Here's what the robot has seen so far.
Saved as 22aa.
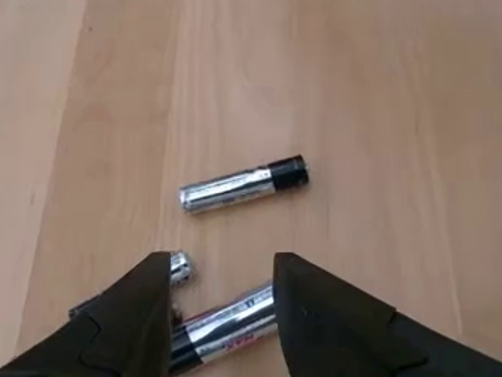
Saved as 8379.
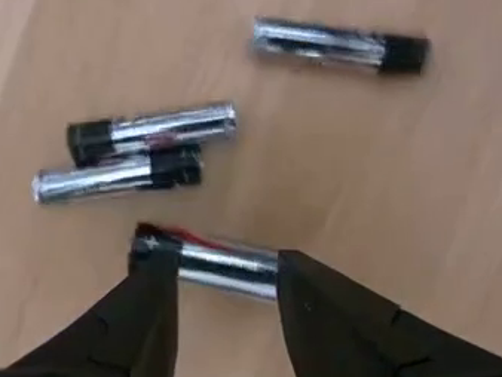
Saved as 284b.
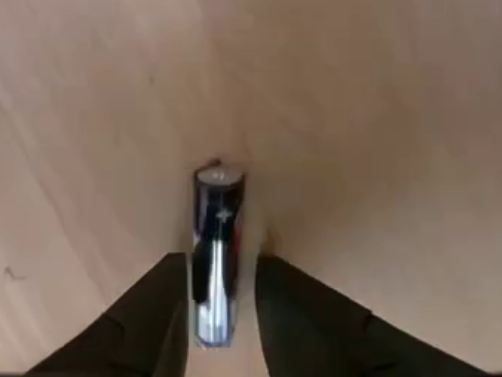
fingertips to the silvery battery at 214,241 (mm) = 14
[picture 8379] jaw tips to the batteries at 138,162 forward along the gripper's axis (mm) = 18
